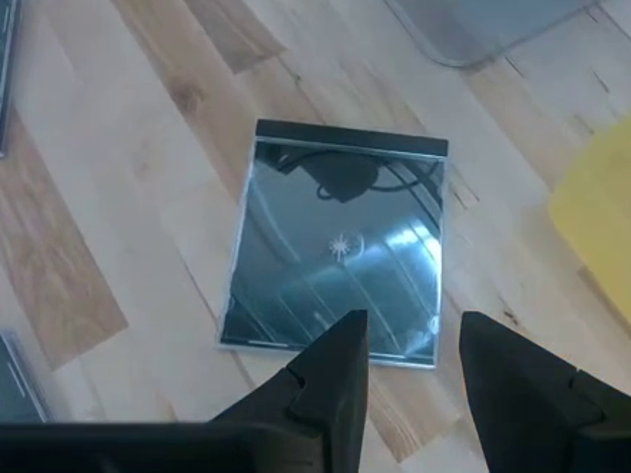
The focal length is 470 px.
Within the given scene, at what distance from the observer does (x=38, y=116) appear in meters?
0.32

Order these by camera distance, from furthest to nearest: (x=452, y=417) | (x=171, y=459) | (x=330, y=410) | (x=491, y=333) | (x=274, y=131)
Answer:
(x=274, y=131) → (x=452, y=417) → (x=491, y=333) → (x=330, y=410) → (x=171, y=459)

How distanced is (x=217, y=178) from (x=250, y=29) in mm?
115

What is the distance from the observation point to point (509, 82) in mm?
317

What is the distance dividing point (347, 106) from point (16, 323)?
0.24 meters

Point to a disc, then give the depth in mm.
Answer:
(339, 252), 285 mm

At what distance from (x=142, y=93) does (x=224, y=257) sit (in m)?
0.13

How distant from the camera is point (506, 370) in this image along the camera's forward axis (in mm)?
74

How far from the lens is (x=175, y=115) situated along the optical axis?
0.32 metres

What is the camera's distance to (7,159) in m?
0.31

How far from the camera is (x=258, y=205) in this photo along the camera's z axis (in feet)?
0.97

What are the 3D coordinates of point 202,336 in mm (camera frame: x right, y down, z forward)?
(-63, 57, 274)

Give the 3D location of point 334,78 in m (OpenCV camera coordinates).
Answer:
(0.014, -0.108, 0.323)

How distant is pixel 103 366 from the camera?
0.27 m

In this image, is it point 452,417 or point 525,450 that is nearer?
point 525,450

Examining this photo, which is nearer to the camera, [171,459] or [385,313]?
[171,459]

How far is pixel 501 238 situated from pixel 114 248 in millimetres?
236

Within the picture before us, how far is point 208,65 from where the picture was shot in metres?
0.33
